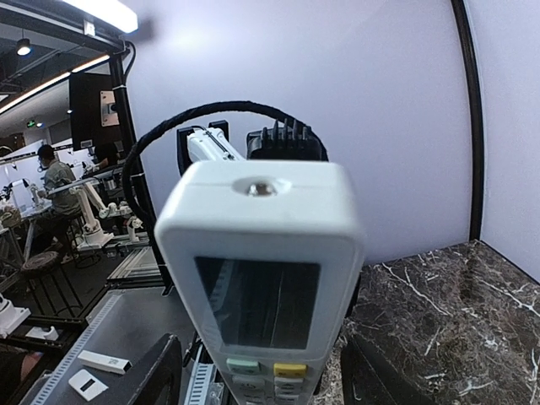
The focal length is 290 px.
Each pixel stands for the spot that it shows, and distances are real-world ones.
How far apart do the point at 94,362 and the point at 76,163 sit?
2.84 m

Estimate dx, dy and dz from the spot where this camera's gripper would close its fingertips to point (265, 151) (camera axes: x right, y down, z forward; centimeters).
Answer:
(0.1, -7.8, 5.2)

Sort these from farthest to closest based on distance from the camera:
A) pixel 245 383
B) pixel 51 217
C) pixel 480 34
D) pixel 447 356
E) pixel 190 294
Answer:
pixel 51 217 > pixel 480 34 > pixel 447 356 > pixel 245 383 > pixel 190 294

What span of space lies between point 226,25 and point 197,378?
81.9 cm

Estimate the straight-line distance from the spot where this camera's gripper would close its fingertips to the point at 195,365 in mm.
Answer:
527

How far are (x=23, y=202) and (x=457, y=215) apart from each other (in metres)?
3.75

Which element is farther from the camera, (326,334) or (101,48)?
(101,48)

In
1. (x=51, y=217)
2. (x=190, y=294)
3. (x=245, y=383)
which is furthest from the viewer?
(x=51, y=217)

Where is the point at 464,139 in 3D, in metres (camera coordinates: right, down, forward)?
(0.623, -0.196, 0.725)

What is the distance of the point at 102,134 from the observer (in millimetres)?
796

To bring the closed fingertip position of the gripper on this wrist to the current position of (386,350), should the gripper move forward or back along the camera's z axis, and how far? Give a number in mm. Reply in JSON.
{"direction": "forward", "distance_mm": 378}

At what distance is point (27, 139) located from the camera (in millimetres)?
3468

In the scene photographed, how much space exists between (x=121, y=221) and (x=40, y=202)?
2302 mm

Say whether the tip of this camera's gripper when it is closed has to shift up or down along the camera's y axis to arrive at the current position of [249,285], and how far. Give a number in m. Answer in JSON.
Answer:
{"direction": "up", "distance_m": 0.036}

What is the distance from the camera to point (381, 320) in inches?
21.94

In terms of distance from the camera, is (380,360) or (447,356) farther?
(447,356)

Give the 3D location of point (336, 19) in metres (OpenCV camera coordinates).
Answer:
(0.196, -0.483, 0.640)

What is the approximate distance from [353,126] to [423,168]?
9.93 inches

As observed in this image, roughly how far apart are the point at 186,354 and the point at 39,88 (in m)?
5.02

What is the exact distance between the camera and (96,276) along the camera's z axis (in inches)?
94.06

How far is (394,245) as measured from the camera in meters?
0.80

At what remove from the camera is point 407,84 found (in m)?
0.68

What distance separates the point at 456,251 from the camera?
2.379 feet

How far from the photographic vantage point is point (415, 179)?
29.86 inches

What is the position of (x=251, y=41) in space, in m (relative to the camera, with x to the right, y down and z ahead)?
(-0.026, -0.414, 0.664)

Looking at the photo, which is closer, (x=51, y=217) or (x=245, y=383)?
(x=245, y=383)

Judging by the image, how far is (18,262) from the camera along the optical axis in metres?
2.33
